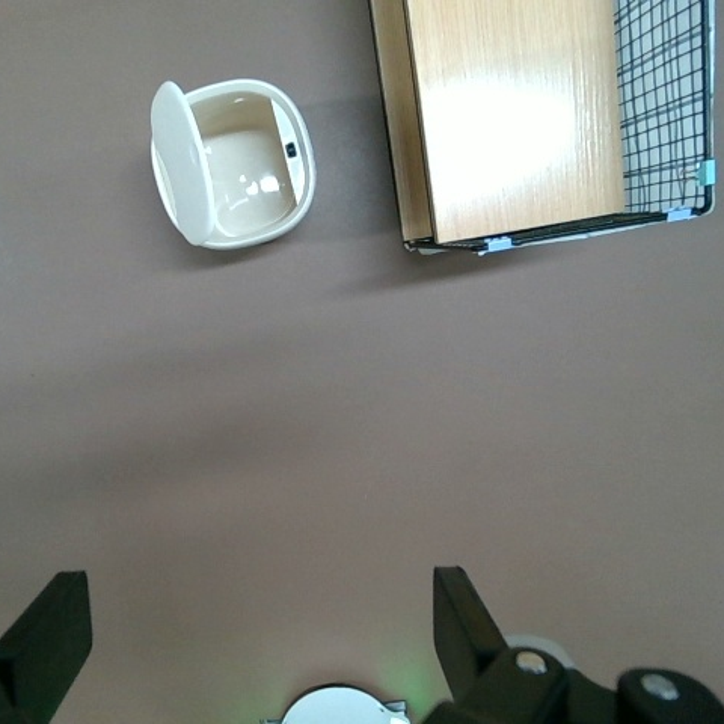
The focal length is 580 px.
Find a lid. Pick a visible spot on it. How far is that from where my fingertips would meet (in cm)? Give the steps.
Where the fingertips would meet: at (267, 562), depth ≈ 15.5 cm
Lid: at (178, 142), depth ≈ 44.8 cm
Ahead = object depth - fingertip depth = 44.8 - 15.5 = 29.3 cm
Right of the fingertips ≈ -8.7 cm
Down from the fingertips ≈ -22.4 cm
Total distance = sqrt(ahead^2 + right^2 + down^2) = sqrt(29.3^2 + (-8.7)^2 + (-22.4)^2) = 37.9 cm
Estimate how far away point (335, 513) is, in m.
0.693
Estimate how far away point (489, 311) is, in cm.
65.0
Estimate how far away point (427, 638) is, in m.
0.724
